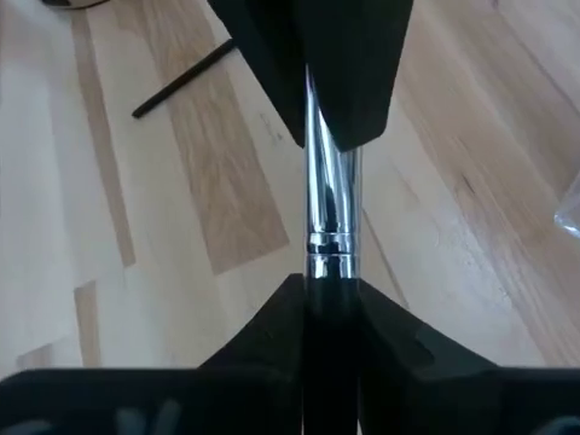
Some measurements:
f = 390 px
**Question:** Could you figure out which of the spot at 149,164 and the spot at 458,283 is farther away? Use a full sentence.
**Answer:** Out of the spot at 149,164 and the spot at 458,283, the one further from the camera is the spot at 149,164.

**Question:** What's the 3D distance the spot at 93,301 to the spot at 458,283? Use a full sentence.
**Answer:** Measured point to point, the spot at 93,301 and the spot at 458,283 are 202 mm apart.

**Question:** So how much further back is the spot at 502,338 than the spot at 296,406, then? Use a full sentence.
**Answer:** Measured from the camera, the spot at 502,338 sits behind the spot at 296,406 by 117 mm.

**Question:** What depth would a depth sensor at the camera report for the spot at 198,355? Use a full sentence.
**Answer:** The picture puts the spot at 198,355 at a depth of 205 mm.

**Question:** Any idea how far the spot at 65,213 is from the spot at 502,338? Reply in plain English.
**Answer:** Straight-line distance, the spot at 65,213 to the spot at 502,338: 261 mm.

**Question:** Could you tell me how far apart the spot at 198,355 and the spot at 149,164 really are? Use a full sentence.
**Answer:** From the spot at 198,355 to the spot at 149,164 it is 123 mm.

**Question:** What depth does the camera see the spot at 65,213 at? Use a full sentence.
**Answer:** The spot at 65,213 is at a depth of 253 mm.

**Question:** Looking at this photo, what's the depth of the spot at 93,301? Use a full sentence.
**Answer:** From the lens, the spot at 93,301 is about 229 mm away.

